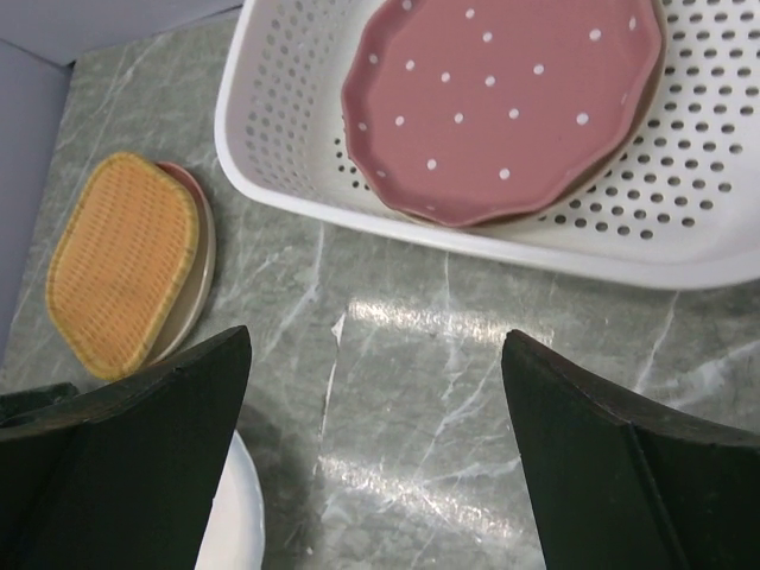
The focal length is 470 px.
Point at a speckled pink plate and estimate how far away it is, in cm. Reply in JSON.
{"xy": [483, 103], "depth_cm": 29.3}
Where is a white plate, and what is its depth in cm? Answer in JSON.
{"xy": [233, 539], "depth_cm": 35.4}
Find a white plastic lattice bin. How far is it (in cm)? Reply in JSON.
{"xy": [671, 220], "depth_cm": 25.4}
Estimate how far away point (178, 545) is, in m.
0.102
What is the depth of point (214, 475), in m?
0.121
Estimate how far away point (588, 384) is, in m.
0.096
